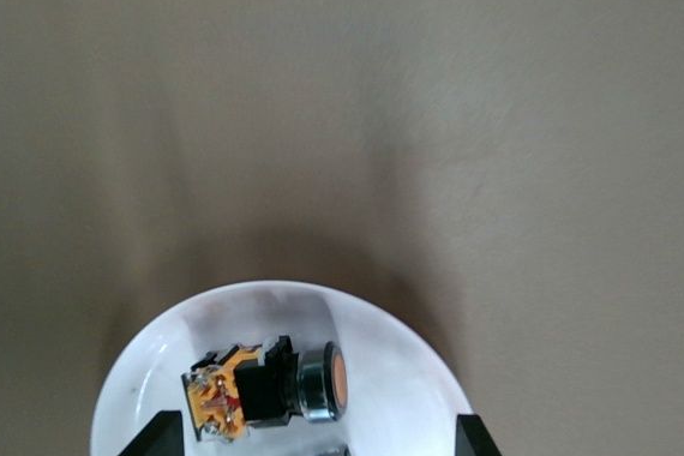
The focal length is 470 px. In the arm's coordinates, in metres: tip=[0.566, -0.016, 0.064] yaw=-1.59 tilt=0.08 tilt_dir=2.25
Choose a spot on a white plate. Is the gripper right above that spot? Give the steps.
White plate: pixel (412, 387)
Spot straight below the gripper: (332, 386)
Offset right in the picture ~ 0.034 m
Offset up in the picture ~ -0.012 m
Picture right, in the arm's axes = (cos(yaw), sin(yaw)) = (cos(-1.59), sin(-1.59)) = (-0.019, -1.000)
Picture up, in the arm's axes = (-sin(yaw), cos(yaw)) = (1.000, -0.019)
Move = offset right * picture right + offset up * picture up = 0.034 * (-0.019, -1.000) + (-0.012) * (1.000, -0.019) = (-0.013, -0.034) m
New position = tip + move = (0.566, -0.016) + (-0.013, -0.034) = (0.553, -0.050) m
Length of the move = sqrt((-0.013)**2 + (-0.034)**2) = 0.036 m
Lined up (within 0.02 m)? 0.036 >= 0.02, so no
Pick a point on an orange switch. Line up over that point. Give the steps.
Orange switch: pixel (269, 390)
Spot straight below the gripper: (332, 386)
Offset right in the picture ~ -0.027 m
Offset up in the picture ~ -0.003 m
Picture right, in the arm's axes = (cos(yaw), sin(yaw)) = (cos(-1.59), sin(-1.59)) = (-0.019, -1.000)
Picture up, in the arm's axes = (-sin(yaw), cos(yaw)) = (1.000, -0.019)
Move = offset right * picture right + offset up * picture up = -0.027 * (-0.019, -1.000) + (-0.003) * (1.000, -0.019) = (-0.002, 0.027) m
New position = tip + move = (0.566, -0.016) + (-0.002, 0.027) = (0.564, 0.011) m
Length of the move = sqrt((-0.002)**2 + 0.027**2) = 0.027 m
Lined up before moving (within 0.02 m)? 0.027 >= 0.02, so no
